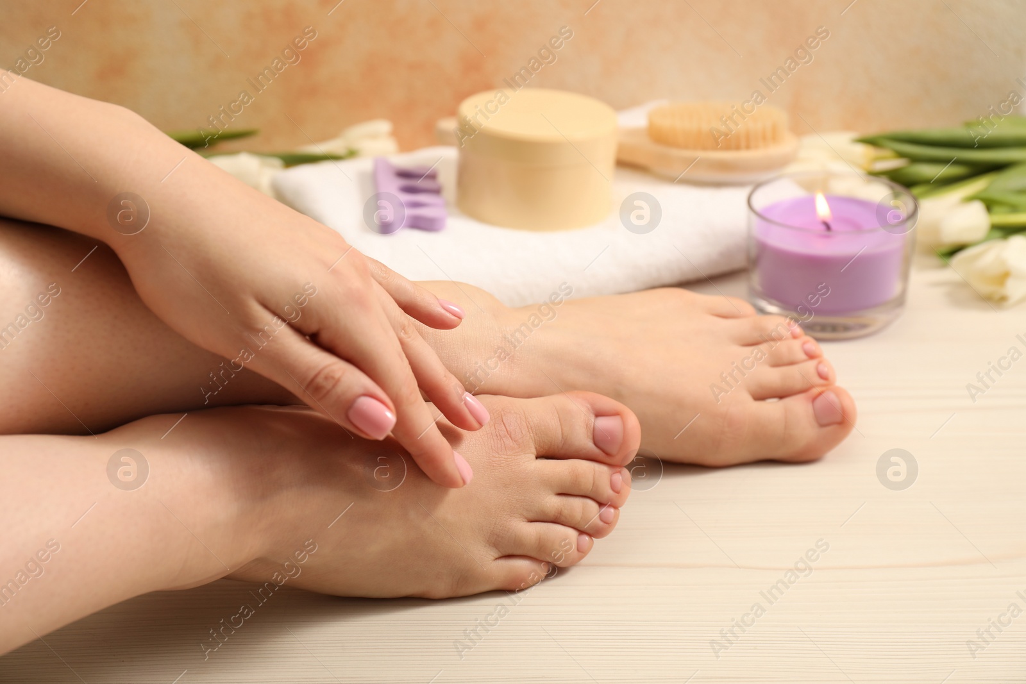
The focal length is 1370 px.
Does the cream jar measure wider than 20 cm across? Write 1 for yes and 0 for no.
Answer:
0
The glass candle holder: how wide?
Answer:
9.0 cm
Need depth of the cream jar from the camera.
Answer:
77.1 cm
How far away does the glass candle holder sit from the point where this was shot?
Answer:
73.9 cm
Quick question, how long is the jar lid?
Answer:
9.0 cm
